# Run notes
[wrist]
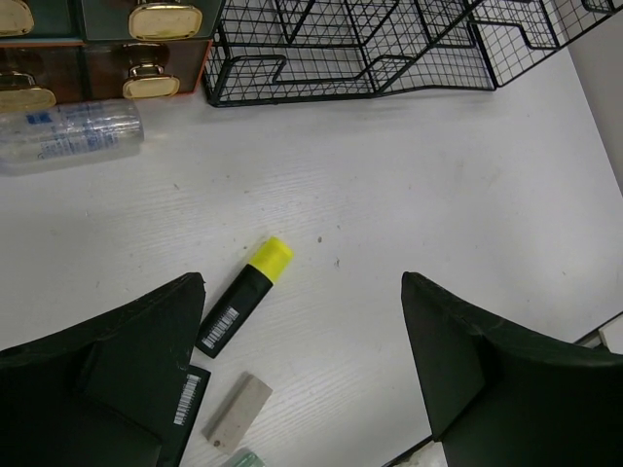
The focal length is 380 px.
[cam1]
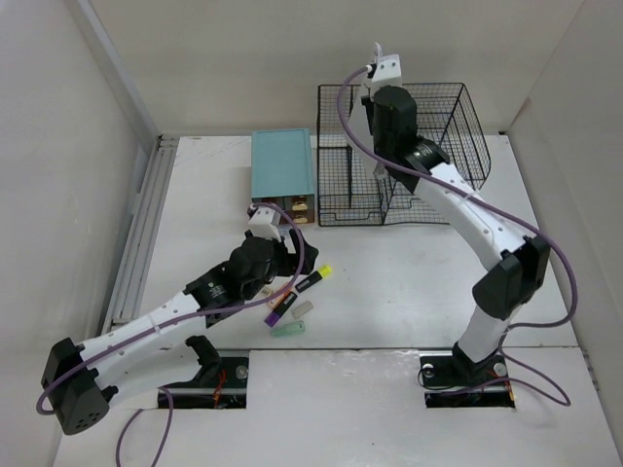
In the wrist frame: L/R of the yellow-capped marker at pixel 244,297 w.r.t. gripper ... Left
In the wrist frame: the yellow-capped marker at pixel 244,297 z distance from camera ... 12 inches
